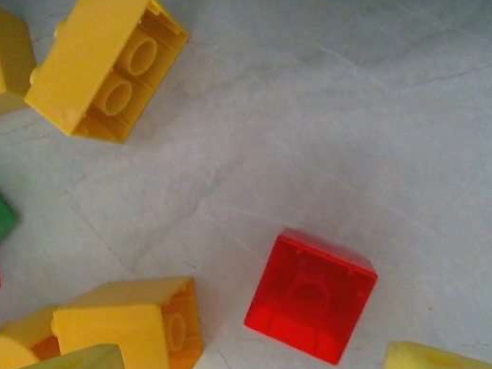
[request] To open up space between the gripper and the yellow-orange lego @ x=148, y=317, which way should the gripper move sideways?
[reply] Right
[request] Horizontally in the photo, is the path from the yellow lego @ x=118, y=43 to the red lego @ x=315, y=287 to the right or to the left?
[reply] Right
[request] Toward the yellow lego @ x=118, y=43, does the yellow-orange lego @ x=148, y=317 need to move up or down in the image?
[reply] Up
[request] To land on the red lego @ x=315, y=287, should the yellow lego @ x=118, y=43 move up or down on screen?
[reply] Down
